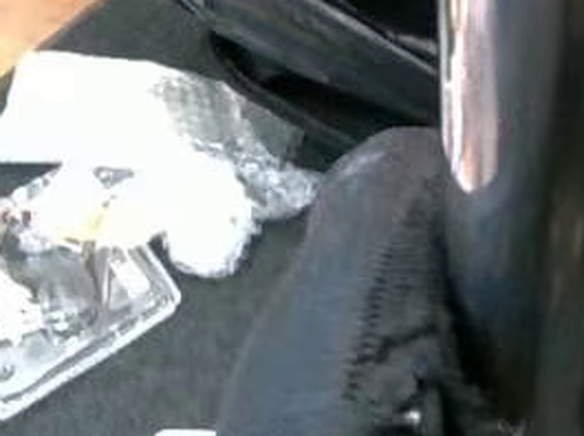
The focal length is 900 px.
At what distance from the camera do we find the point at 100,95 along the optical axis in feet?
1.98

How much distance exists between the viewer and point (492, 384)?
69 mm

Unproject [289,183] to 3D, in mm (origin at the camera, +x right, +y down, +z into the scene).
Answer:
(-1, -20, 521)

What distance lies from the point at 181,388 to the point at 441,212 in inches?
15.97

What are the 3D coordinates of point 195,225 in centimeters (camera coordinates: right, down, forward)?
(-5.1, 0.3, 49.9)

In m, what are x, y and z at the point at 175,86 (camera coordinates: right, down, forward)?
(-0.075, -0.086, 0.592)

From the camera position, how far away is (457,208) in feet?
0.22

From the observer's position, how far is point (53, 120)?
603mm

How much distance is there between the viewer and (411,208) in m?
0.07

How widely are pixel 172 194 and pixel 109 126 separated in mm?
91

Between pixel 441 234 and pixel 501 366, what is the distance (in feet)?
0.04

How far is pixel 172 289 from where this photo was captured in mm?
497

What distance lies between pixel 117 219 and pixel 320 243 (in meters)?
0.46

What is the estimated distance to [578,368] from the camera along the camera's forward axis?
66 mm

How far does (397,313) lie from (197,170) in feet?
1.53

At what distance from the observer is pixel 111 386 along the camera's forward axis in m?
0.47

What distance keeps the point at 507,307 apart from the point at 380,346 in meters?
0.01

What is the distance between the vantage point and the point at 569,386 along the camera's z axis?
0.07 meters
